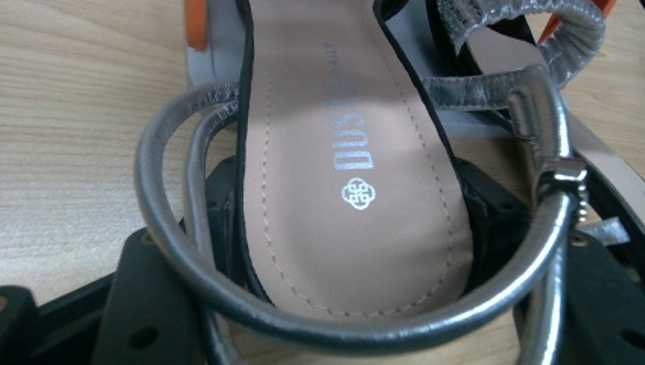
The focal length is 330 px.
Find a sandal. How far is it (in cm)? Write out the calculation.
Position in the image: (356, 239)
Opposite edges: (183, 96), (544, 272)
Apparent span = √((544 - 183)² + (272 - 96)²) = 402 px
True span ≈ 9.7 cm
Distance = focal length × true span / apparent span = 330 × 9.7 / 402 = 8.0 cm
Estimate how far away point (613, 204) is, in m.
0.138
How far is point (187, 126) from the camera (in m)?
0.118
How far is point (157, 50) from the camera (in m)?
0.139
